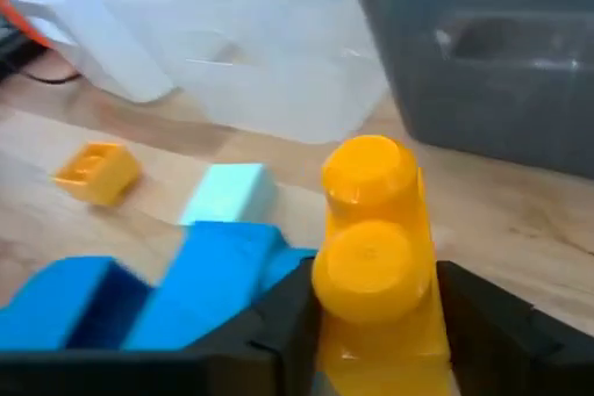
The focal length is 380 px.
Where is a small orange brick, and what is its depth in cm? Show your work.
Position in the image: (98, 172)
Edges: (79, 199), (122, 144)
Size in the image = sqrt((122 - 79)^2 + (199 - 144)^2) = 70 px
Real size ≈ 4.0 cm
Distance from the camera = focal length * real size / size in the image = 380 * 4.0 / 70 = 21.7 cm
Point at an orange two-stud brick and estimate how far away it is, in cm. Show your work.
Position in the image: (373, 273)
Edges: (311, 276), (434, 268)
Size in the image = sqrt((434 - 311)^2 + (276 - 268)^2) = 123 px
Real size ≈ 2.6 cm
Distance from the camera = focal length * real size / size in the image = 380 * 2.6 / 123 = 8.0 cm
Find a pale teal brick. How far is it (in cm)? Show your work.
Position in the image: (230, 192)
Edges: (192, 194), (275, 191)
Size in the image = sqrt((275 - 192)^2 + (194 - 191)^2) = 83 px
Real size ≈ 4.1 cm
Distance from the camera = focal length * real size / size in the image = 380 * 4.1 / 83 = 18.8 cm
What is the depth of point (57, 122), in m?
0.32
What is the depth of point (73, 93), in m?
0.35
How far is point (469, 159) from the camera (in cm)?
17.6
